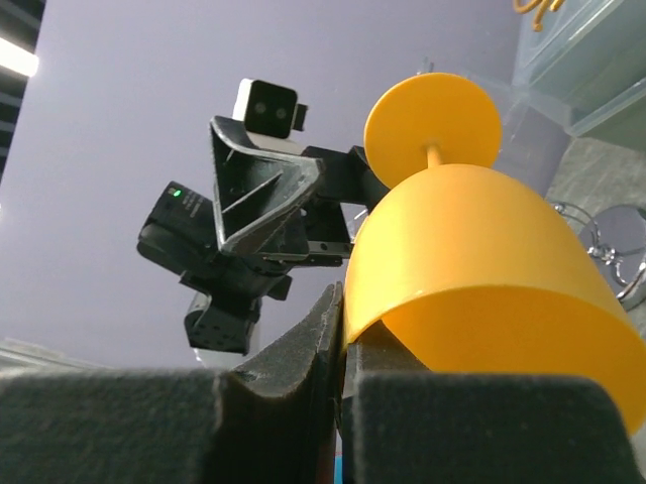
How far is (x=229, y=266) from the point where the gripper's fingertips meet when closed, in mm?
272

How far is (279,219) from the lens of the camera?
9.63 inches

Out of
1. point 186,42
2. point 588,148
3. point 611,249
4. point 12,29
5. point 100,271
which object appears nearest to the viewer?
point 611,249

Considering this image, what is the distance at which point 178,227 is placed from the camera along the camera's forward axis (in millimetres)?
388

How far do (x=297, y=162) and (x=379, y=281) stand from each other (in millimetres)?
144

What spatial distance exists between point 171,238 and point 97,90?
1.536 ft

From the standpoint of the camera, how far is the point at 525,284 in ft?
0.294

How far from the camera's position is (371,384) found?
0.033 meters

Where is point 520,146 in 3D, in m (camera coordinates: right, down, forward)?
(0.355, -0.172, 0.755)

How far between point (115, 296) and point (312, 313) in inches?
30.00

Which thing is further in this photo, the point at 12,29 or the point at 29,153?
the point at 12,29

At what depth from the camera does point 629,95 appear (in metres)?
0.446

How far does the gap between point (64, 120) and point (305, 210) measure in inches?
23.60

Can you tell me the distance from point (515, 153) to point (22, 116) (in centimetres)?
82.0

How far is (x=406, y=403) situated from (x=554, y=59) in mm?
539

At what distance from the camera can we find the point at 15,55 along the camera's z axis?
2.693 meters

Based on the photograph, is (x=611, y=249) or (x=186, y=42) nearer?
(x=611, y=249)

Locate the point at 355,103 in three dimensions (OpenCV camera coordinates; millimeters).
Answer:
(56, -234, 736)

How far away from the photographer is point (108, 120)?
2.416ft

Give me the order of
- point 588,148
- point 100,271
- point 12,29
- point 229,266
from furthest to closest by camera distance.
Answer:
point 12,29
point 100,271
point 588,148
point 229,266

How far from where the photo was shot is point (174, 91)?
73.0cm

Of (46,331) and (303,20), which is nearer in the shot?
(303,20)

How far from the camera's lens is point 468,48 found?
0.720 metres

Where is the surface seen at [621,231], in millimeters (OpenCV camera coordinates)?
(378, -13, 519)

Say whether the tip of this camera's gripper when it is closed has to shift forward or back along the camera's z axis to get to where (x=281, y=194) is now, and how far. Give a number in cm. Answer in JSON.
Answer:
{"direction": "forward", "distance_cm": 9.7}

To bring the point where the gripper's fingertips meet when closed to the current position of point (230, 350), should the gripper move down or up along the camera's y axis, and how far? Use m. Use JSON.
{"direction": "down", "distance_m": 0.087}

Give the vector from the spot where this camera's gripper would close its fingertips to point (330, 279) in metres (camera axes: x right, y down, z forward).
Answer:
(0.006, 0.051, 0.650)
